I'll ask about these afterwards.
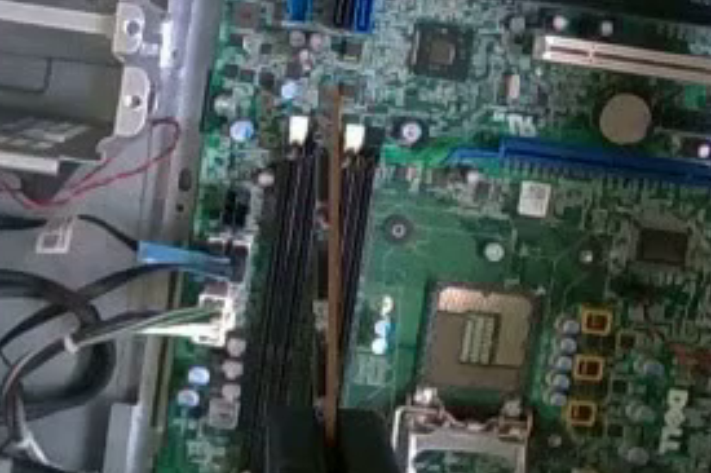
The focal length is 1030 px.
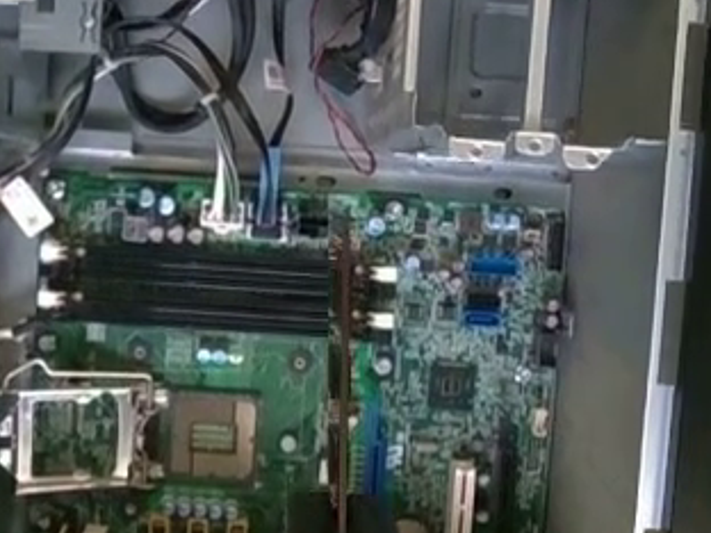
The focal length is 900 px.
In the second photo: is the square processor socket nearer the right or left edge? left
